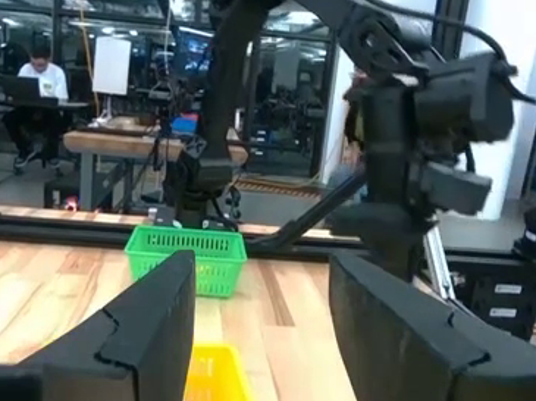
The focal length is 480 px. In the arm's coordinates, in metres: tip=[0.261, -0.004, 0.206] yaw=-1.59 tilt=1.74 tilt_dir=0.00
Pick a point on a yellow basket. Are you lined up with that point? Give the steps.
Yellow basket: pixel (216, 382)
Where the gripper would land if it went straight down: below the picture
Error right in the picture ≈ 0.000 m
Error up in the picture ≈ 0.251 m
Picture right, in the arm's axes = (cos(yaw), sin(yaw)) = (cos(-1.59), sin(-1.59)) = (-0.019, -1.000)
Picture up, in the arm's axes = (-sin(yaw), cos(yaw)) = (1.000, -0.019)
Move = error right · picture right + error up · picture up = 0.000 · (-0.019, -1.000) + 0.251 · (1.000, -0.019) = (0.251, -0.005) m
New position = tip + move = (0.261, -0.004) + (0.251, -0.005) = (0.512, -0.009) m
Length of the move = √(0.251² + (-0.005)²) = 0.251 m
Lined up (within 0.02 m)? 0.251 ≥ 0.02, so no
